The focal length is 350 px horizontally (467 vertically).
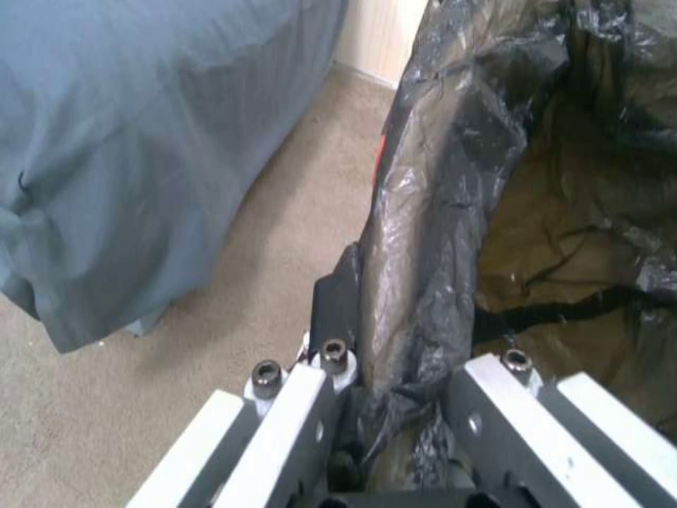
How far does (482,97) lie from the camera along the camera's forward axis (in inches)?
4.98

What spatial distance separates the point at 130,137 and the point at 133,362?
26.3 cm

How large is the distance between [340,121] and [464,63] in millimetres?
696

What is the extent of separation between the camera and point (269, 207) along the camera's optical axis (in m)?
0.607

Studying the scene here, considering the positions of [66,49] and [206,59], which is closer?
[66,49]

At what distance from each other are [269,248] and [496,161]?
461 mm

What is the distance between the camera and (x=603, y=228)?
0.191 metres

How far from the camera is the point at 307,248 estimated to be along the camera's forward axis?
57.5 cm

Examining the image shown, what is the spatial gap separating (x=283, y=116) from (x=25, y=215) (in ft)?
1.064

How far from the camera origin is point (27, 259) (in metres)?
0.201

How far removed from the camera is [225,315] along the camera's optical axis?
0.482 m

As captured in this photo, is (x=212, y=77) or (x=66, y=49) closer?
(x=66, y=49)

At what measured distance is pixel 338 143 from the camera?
74.7cm

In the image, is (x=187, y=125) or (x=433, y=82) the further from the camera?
(x=187, y=125)

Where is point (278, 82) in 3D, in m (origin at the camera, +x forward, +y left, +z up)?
(0.430, 0.072, 0.167)

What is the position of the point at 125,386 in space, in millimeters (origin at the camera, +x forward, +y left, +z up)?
(406, 248, -110)

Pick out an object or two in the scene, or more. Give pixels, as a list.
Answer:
- dark liner (430,233)

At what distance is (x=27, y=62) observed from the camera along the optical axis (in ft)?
0.683
